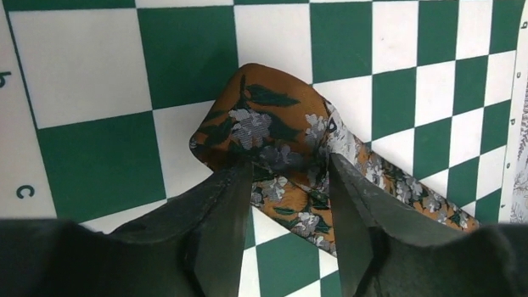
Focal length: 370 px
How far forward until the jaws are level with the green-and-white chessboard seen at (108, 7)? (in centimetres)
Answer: 2.5
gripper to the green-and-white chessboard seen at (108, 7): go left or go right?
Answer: left
